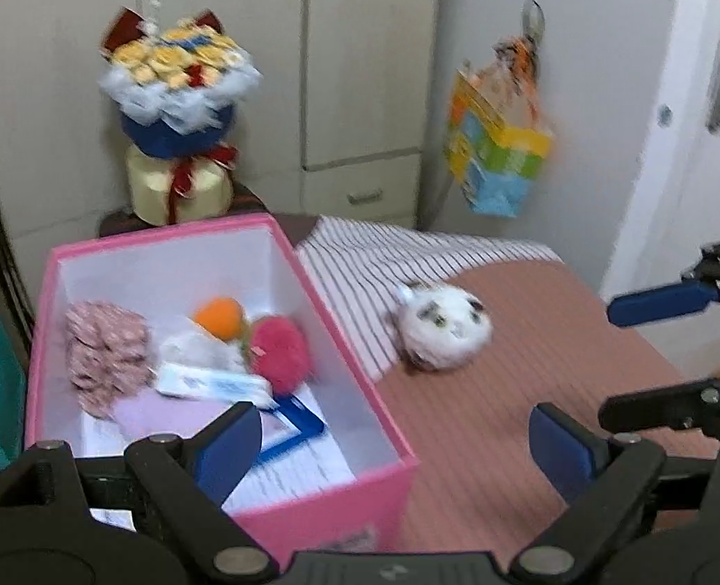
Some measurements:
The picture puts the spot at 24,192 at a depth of 88.6cm.
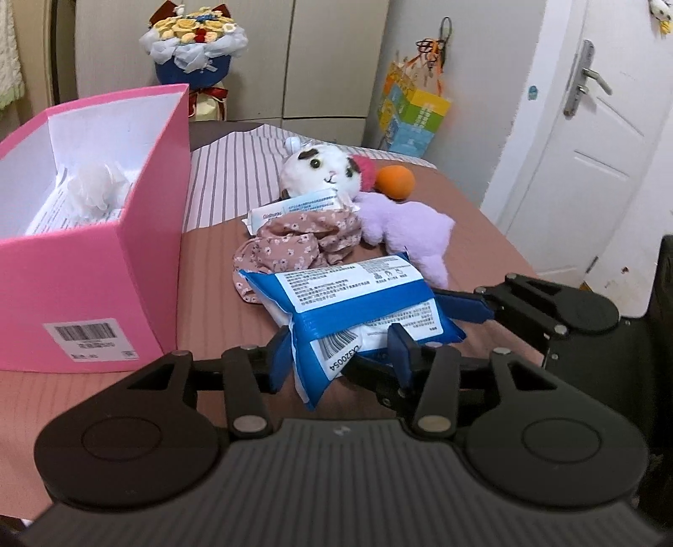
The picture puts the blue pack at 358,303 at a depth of 16.7cm.
